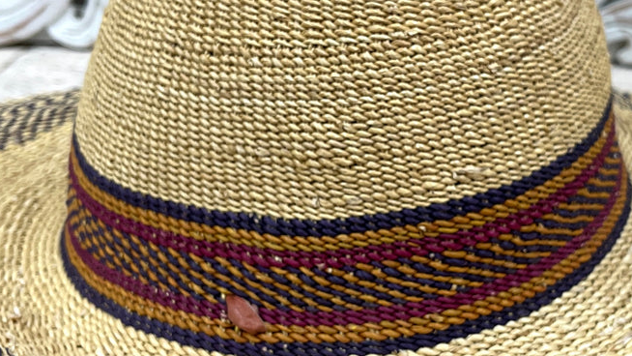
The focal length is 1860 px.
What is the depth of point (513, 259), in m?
0.64
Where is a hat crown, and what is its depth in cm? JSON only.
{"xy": [345, 33], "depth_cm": 60.7}
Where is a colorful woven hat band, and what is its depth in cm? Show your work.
Position in the image: (343, 262)
Edges: (71, 279), (616, 237)
Size in pixels = sqrt((616 - 71)^2 + (279 - 237)^2) = 547 px
True size: about 18.5 cm
Distance from the camera = focal length * true size / size in pixels = 1860 * 18.5 / 547 = 62.9 cm
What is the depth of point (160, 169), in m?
0.63
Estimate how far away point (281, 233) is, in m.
0.62
